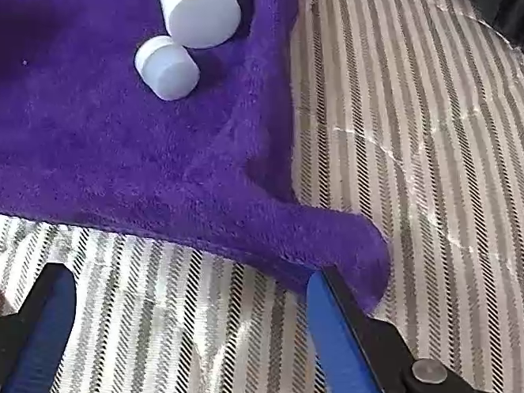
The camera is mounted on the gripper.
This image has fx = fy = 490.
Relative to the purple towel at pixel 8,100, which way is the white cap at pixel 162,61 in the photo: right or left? right
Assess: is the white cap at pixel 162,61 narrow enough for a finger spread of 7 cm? yes
